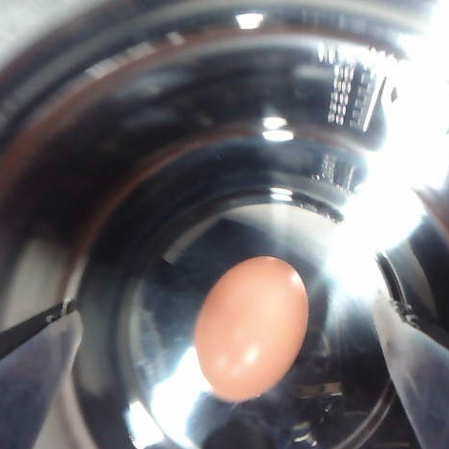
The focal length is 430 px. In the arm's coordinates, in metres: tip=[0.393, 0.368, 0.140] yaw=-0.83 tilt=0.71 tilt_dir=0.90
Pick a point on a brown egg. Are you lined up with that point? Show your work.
Brown egg: pixel (249, 333)
Going straight down, the gripper lands at: (238, 320)
Error right in the picture ≈ 0.004 m
Error up in the picture ≈ -0.005 m
Picture right, in the arm's axes = (cos(yaw), sin(yaw)) = (cos(-0.83), sin(-0.83)) = (0.675, -0.738)
Picture up, in the arm's axes = (-sin(yaw), cos(yaw)) = (0.738, 0.675)
Move = error right × picture right + error up × picture up = 0.004 × (0.675, -0.738) + (-0.005) × (0.738, 0.675) = (-0.001, -0.006) m
New position = tip + move = (0.393, 0.368) + (-0.001, -0.006) = (0.392, 0.362) m
Distance to move = √((-0.001)² + (-0.006)²) = 0.006 m
Lined up (within 0.02 m)? 0.006 < 0.02, so yes
